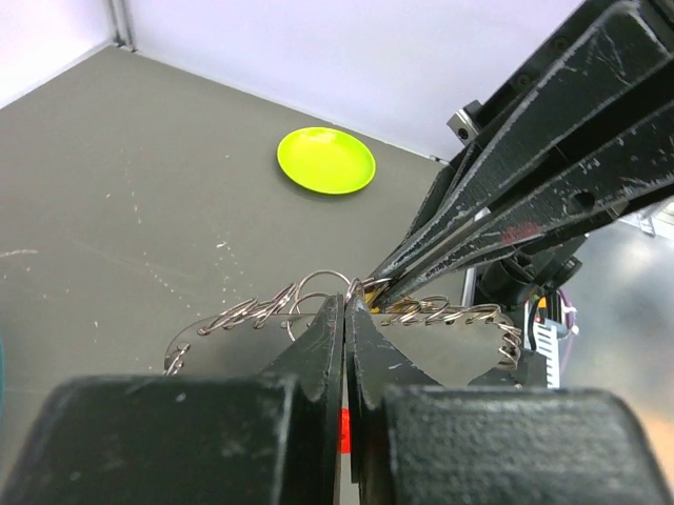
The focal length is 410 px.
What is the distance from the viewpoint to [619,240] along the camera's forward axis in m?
0.672

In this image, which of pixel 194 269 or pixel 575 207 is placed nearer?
pixel 575 207

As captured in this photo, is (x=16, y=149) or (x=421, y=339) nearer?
(x=421, y=339)

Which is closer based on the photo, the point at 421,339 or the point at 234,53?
the point at 421,339

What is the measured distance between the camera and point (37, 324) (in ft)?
1.351

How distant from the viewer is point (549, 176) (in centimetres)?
14.0

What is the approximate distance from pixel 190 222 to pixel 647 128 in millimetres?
499

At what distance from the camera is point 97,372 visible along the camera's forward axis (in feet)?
1.293

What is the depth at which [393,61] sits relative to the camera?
66.8 cm

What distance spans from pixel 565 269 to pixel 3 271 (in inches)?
23.65

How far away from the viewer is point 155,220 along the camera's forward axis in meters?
0.519

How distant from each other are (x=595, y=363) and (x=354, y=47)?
584mm

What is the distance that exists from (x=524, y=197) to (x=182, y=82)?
0.724 m

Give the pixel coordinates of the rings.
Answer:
(316, 286)

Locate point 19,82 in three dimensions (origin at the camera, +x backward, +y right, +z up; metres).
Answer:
(-0.620, -0.492, 0.260)

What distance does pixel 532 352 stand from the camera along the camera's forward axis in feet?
1.635

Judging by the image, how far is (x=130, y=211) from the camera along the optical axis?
52.0cm

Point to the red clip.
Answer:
(344, 431)

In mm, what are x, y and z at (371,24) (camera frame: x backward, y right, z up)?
(-638, 45, 357)
